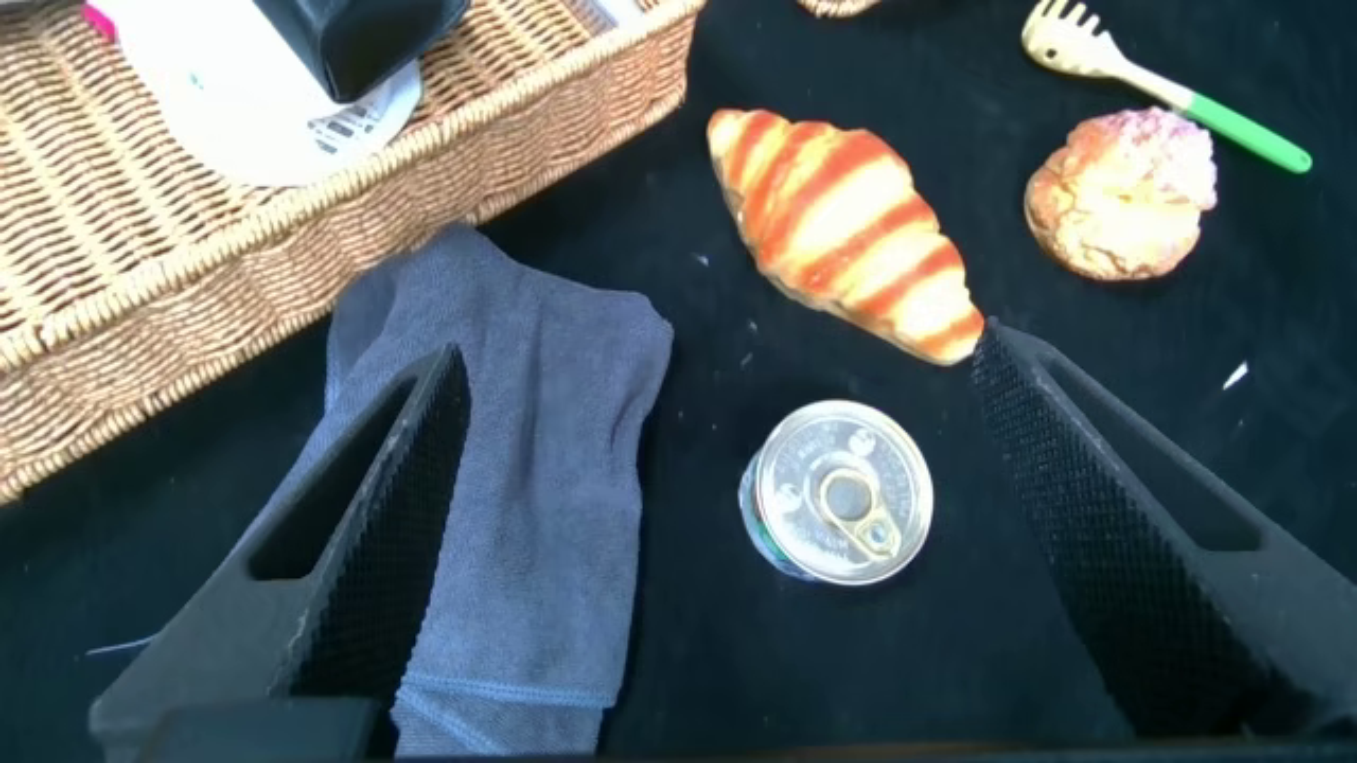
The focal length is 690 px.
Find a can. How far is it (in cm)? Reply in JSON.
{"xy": [836, 484], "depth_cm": 24.8}
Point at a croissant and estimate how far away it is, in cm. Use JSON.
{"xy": [855, 253], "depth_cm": 28.2}
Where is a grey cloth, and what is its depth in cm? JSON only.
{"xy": [512, 681], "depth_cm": 23.1}
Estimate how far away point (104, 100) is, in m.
0.284
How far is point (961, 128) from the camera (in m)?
0.358
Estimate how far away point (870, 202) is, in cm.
28.4
